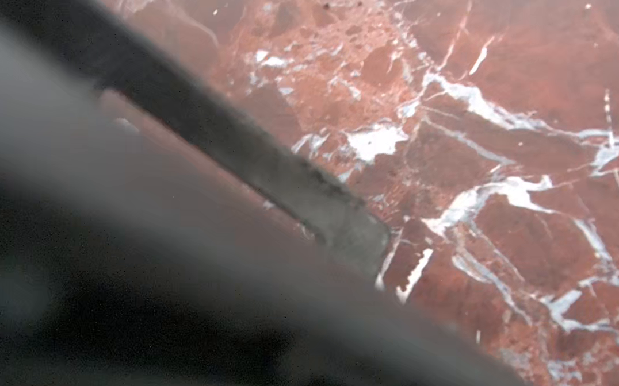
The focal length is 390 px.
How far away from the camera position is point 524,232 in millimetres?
117

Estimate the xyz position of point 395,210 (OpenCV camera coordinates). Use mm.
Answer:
(30, 6, 131)

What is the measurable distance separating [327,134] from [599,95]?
3.84 inches

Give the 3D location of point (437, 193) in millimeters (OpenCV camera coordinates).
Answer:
(44, 1, 131)

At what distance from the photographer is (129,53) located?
0.07m

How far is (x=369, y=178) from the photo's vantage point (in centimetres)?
13.9

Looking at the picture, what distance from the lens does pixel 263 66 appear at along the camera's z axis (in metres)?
0.18

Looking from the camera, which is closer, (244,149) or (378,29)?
(244,149)

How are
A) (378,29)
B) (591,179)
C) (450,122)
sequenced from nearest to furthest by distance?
(591,179) → (450,122) → (378,29)

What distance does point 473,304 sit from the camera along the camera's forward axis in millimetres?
111

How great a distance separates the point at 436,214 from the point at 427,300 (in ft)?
0.09

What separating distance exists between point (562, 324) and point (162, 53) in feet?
0.38

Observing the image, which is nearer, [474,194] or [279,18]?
[474,194]

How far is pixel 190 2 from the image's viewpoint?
21.3 centimetres

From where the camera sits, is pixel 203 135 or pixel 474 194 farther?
pixel 474 194

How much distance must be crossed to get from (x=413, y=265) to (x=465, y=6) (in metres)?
0.11

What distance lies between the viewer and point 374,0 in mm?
183

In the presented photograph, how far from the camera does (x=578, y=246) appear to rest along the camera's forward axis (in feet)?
0.37

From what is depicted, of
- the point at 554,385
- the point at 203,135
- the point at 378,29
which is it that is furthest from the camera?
the point at 378,29

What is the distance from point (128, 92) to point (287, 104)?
10.1 cm

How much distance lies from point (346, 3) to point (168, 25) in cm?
9.1

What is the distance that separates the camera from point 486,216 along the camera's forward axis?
122 mm

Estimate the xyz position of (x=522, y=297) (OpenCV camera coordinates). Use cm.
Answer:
(6.3, 2.9, 10.8)
